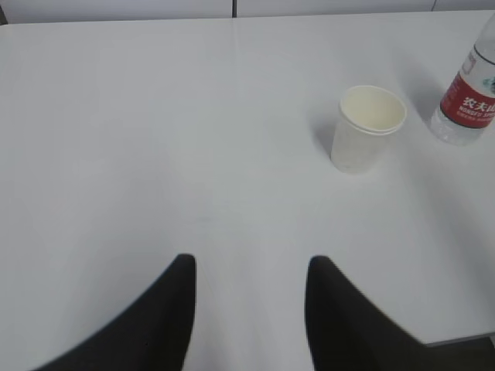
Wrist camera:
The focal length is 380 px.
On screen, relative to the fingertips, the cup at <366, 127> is higher.
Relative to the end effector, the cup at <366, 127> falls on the right.
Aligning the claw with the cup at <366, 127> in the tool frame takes 119 mm to the right and 25 mm down.
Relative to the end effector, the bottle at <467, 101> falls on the right.
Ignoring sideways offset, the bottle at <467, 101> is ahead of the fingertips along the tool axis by 347 mm.
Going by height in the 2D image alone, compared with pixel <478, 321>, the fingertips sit higher.
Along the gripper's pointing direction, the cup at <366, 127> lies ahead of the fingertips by 283 mm.
